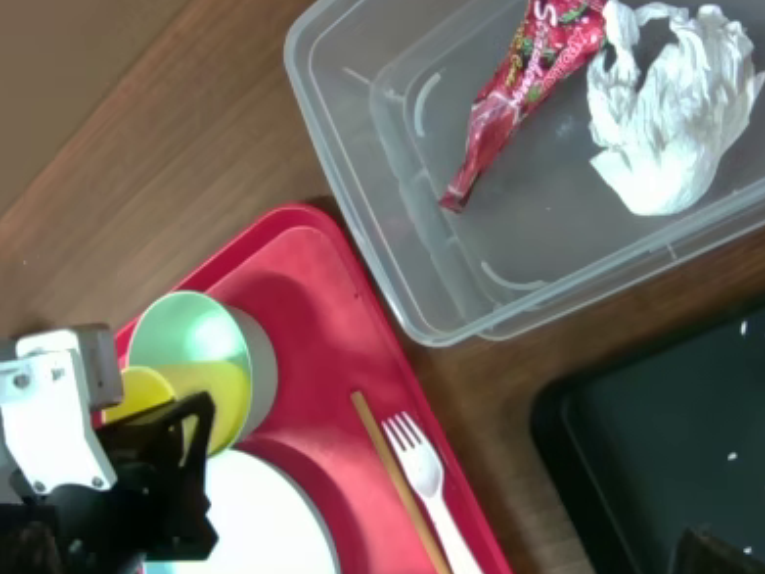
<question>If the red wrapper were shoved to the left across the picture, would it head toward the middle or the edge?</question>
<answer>the middle</answer>
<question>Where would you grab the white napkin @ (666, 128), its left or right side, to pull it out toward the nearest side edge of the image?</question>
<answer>right</answer>
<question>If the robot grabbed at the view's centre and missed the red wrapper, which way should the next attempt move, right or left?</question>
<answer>right</answer>
